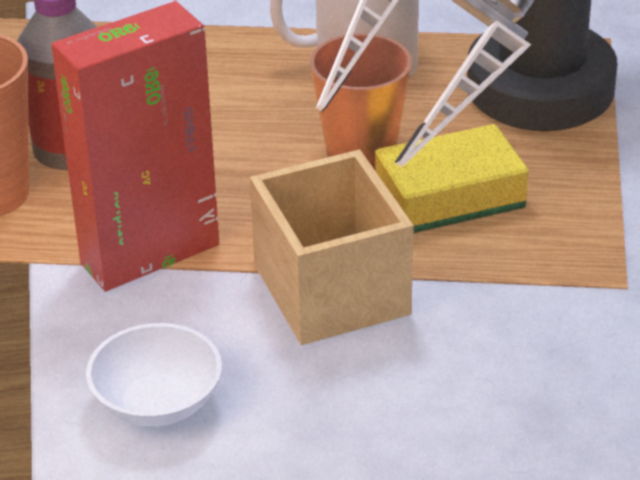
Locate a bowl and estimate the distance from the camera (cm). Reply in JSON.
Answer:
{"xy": [154, 373], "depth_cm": 117.4}

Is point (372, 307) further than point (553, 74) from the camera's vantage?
No

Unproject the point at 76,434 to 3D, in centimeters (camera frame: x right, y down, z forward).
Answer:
(-15.4, 12.3, 113.8)

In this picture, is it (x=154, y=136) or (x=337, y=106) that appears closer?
(x=154, y=136)

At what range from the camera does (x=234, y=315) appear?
1.224m

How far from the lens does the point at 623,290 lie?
4.057ft

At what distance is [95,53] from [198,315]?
19.9 centimetres

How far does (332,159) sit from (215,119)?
0.199 meters

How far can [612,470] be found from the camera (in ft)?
3.626

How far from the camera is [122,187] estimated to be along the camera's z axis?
119.9 centimetres

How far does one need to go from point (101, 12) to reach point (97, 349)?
46.0 cm

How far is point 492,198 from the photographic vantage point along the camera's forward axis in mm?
1289

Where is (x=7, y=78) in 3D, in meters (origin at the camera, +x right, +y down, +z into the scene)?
(-0.226, -0.117, 1.301)

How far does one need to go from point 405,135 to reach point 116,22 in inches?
11.67

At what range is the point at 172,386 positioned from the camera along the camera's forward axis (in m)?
1.165

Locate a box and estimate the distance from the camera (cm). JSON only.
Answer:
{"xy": [138, 143], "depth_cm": 118.6}

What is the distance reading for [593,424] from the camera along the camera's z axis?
113.6 cm

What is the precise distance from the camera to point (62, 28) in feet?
4.236

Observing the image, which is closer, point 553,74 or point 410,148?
point 410,148
